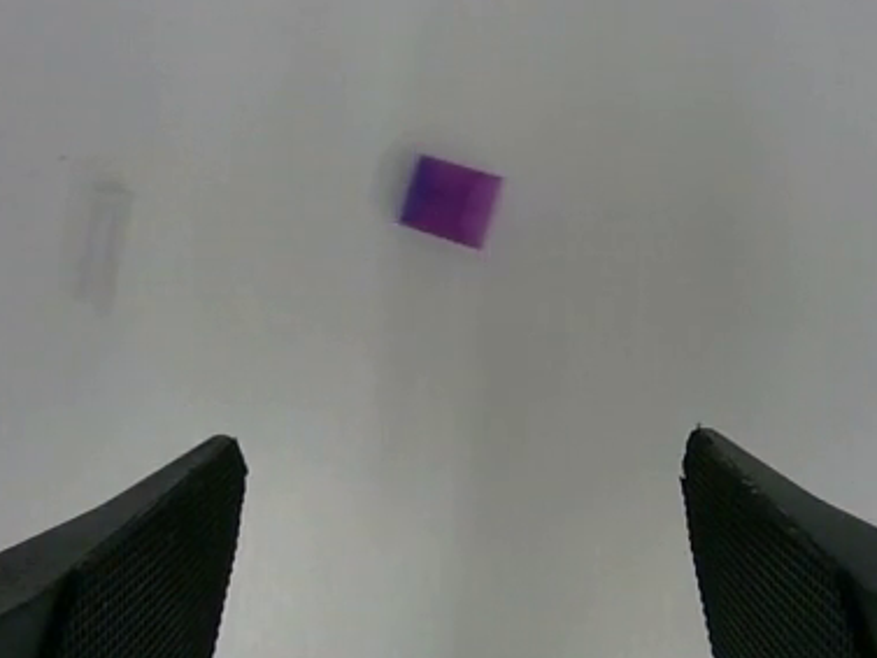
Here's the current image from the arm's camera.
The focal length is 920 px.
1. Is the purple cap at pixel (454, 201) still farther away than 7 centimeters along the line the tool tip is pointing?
yes
